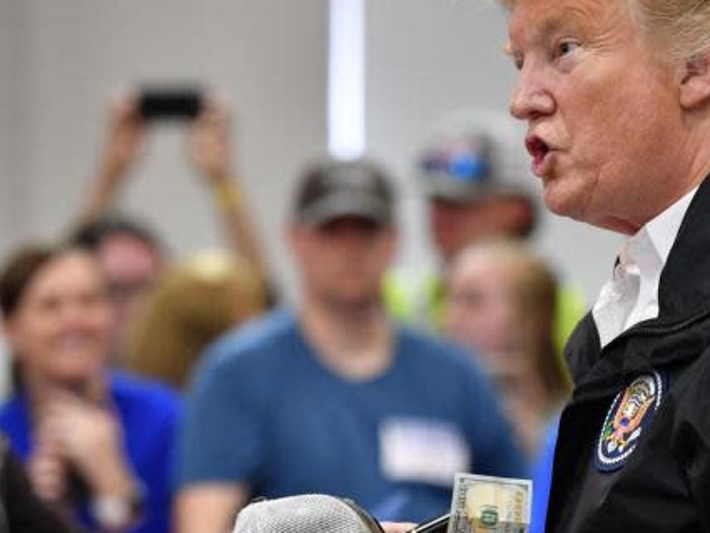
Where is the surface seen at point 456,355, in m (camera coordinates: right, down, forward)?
(0.22, 0.19, 7.57)

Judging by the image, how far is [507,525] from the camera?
3.36 meters

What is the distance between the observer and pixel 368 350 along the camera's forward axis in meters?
7.57

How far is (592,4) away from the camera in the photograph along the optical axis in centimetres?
350

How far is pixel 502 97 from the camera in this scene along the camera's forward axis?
12565mm

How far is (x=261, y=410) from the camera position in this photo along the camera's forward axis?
722 centimetres

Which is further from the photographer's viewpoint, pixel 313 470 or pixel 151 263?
pixel 151 263

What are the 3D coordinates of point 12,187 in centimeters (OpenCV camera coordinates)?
(-125, -29, 1256)

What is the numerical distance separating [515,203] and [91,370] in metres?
2.22

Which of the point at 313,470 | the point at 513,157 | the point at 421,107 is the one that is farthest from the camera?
the point at 421,107

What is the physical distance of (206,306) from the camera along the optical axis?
8939 mm

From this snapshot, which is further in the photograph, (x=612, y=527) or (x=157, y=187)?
(x=157, y=187)

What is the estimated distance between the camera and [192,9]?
1278 centimetres

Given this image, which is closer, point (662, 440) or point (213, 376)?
point (662, 440)

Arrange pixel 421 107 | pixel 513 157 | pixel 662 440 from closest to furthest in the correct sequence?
1. pixel 662 440
2. pixel 513 157
3. pixel 421 107

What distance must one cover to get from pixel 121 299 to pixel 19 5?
8.11 feet

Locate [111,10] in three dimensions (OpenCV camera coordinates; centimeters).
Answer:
(-91, -95, 1283)

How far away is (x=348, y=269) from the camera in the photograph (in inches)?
300

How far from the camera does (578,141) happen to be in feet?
11.6

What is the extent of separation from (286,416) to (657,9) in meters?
3.83

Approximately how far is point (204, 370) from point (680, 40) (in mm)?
3919

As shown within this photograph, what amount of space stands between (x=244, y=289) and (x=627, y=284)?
5499 millimetres

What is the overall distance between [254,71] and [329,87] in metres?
0.28
